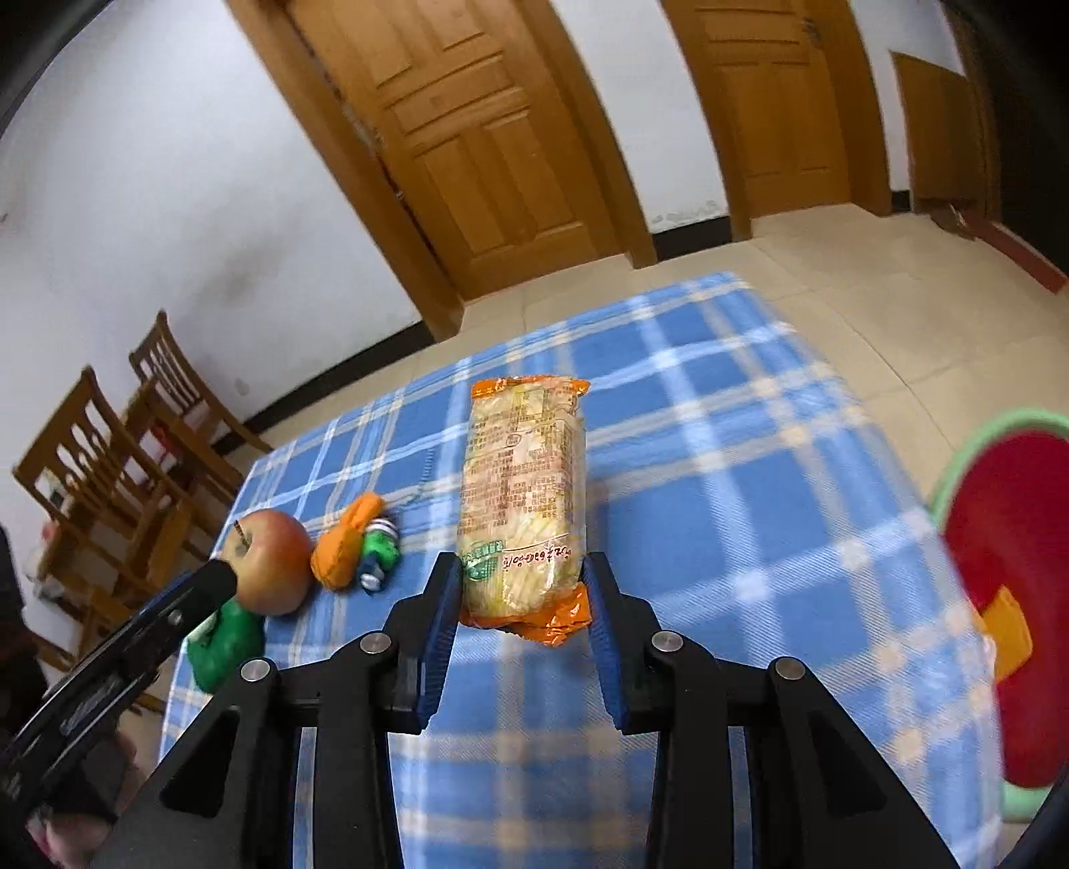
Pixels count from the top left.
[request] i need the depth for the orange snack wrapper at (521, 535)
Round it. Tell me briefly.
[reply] The orange snack wrapper at (521, 535) sits about 12 cm away.
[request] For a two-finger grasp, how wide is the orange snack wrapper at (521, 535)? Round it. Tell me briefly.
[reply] I'd put it at 4 cm.
